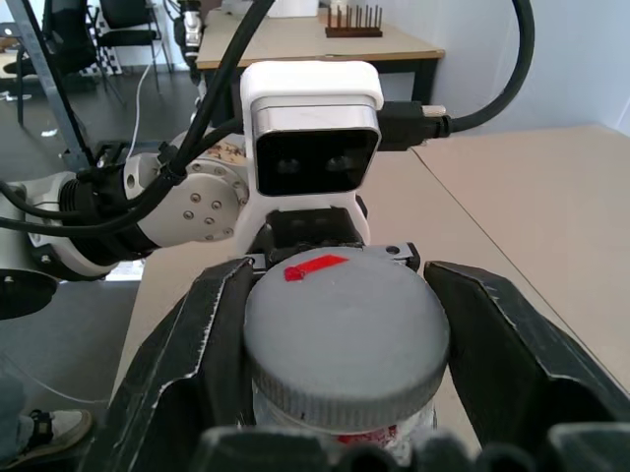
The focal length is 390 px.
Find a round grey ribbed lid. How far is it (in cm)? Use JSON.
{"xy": [346, 343], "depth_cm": 8.0}
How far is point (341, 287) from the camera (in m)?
0.09
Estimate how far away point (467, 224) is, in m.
0.49
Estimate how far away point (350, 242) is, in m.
0.16
